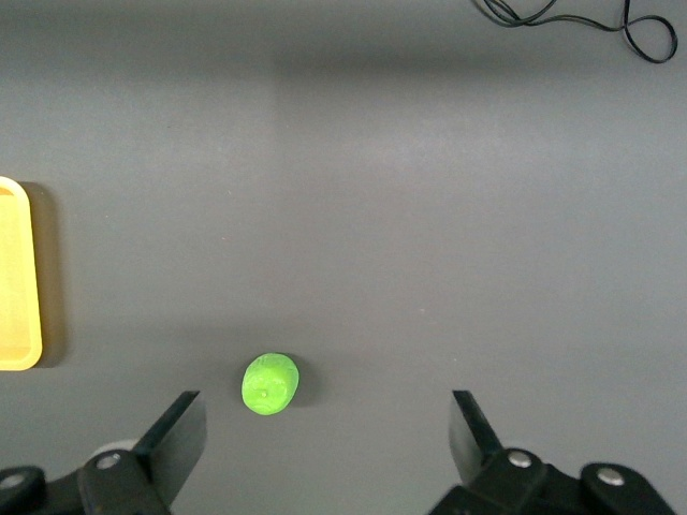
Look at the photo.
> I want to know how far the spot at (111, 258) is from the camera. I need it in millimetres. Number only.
578
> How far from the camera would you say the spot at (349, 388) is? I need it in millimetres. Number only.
598
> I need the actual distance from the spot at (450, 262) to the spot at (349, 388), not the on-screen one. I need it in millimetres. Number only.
231
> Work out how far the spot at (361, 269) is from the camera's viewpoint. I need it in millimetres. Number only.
574
